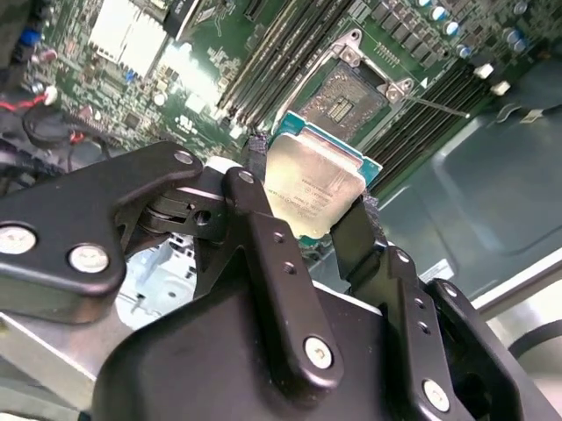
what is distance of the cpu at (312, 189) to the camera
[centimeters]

~14.6cm

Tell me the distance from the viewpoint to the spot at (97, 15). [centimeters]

~24.4cm

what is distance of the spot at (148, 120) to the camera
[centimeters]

~29.2cm

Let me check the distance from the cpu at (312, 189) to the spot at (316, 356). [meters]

~0.092m

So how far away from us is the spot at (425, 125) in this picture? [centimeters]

~28.3cm

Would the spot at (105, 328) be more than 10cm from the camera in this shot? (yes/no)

no

